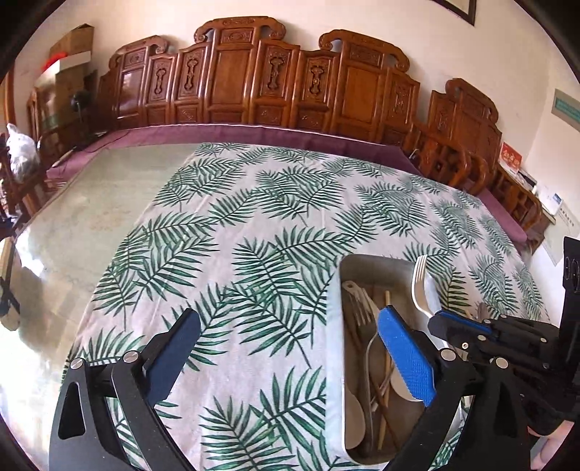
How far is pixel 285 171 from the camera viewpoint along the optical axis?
46.1cm

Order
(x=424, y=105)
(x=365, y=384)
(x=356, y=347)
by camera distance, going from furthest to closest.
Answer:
(x=424, y=105) → (x=356, y=347) → (x=365, y=384)

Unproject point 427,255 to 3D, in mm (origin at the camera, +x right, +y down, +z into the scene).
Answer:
(241, 16, 336)

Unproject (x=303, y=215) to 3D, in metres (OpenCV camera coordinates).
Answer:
(0.023, -0.051, 0.363)

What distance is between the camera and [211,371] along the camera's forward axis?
0.595ft

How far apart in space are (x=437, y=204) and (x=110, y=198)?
2.518 feet

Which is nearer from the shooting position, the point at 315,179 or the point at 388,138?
the point at 315,179

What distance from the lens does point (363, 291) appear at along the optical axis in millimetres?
246

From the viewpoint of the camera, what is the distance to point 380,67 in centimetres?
85.0

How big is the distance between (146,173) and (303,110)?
3.007 ft

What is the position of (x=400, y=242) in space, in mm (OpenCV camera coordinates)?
(189, -6, 348)

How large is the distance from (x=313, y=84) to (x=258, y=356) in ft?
4.03

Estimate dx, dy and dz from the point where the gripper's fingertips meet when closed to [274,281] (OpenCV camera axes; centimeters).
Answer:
(-1.8, 0.7, 13.6)

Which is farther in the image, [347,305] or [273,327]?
[347,305]

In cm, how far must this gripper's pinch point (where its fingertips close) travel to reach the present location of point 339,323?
7.2

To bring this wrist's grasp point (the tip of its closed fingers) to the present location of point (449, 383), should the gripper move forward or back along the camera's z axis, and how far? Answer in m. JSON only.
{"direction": "back", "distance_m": 0.080}

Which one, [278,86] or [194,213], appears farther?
[278,86]

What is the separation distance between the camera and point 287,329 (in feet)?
0.74

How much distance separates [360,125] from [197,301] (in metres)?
1.20

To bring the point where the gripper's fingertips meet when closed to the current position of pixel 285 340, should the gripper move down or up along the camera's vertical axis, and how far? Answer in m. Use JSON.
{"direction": "down", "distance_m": 0.062}

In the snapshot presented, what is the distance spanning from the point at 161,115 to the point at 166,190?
108.3 centimetres

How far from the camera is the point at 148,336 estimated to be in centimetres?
19.0

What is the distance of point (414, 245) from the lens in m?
0.35

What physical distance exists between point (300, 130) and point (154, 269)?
1019mm

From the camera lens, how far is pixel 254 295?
249mm

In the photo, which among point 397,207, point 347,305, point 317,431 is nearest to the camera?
point 317,431

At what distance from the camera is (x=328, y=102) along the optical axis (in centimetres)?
99.5
